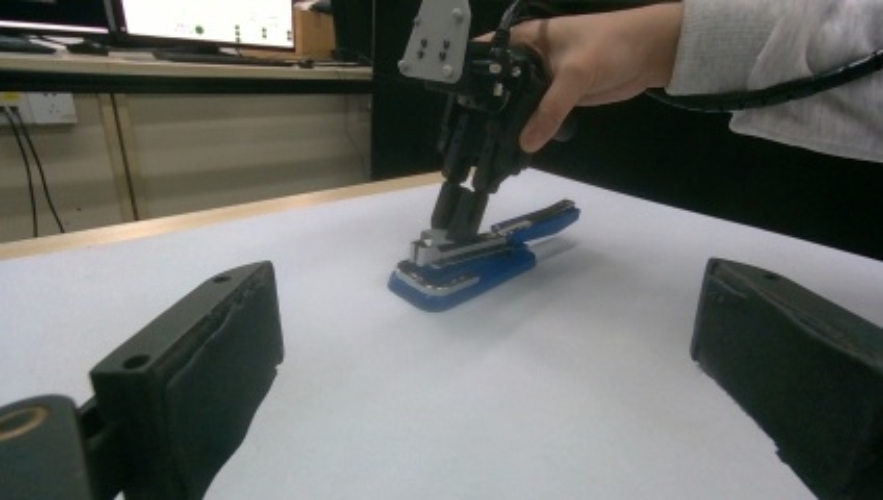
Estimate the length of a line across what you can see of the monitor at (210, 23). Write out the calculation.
Actual size ≈ 48.4 cm
Edge pixels: (111, 23), (290, 23)
Size in the image = 290 − 111 = 179 px
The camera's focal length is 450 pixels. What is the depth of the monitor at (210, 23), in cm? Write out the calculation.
Distance from the camera = focal length × actual size / size in the image = 450 × 48.4 / 179 = 121.7 cm
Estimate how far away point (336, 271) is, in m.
0.360
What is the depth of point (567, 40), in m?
0.294
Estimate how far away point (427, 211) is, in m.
0.508
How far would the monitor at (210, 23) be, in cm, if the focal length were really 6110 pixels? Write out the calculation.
Distance from the camera = focal length × actual size / size in the image = 6110 × 48.4 / 179 = 1652.1 cm
